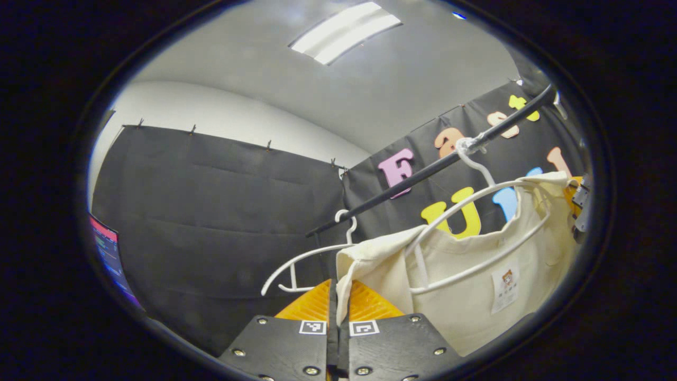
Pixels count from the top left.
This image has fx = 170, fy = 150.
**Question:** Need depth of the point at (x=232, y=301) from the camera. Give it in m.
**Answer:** 0.497

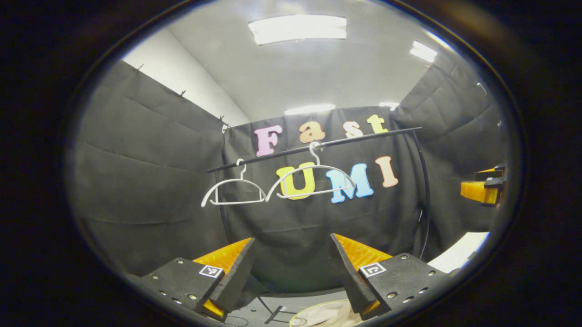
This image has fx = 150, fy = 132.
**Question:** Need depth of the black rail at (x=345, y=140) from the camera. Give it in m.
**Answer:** 0.517

